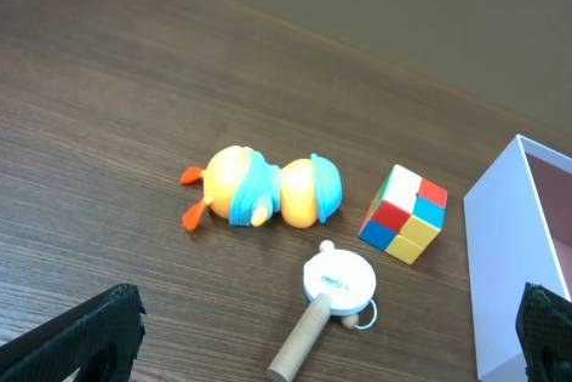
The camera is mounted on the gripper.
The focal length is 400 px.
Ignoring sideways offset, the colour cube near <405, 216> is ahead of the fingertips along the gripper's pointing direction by 177 millimeters.
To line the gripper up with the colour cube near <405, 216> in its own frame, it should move 56 millimeters to the right and 92 millimeters down.
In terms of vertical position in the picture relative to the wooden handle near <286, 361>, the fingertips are further up.
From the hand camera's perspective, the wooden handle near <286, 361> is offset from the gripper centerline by 125 millimeters down.
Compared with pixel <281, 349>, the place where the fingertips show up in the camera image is higher.
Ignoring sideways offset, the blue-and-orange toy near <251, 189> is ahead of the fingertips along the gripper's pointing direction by 164 millimeters.
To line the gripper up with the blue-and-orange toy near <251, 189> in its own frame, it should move 54 millimeters to the left and 62 millimeters down.
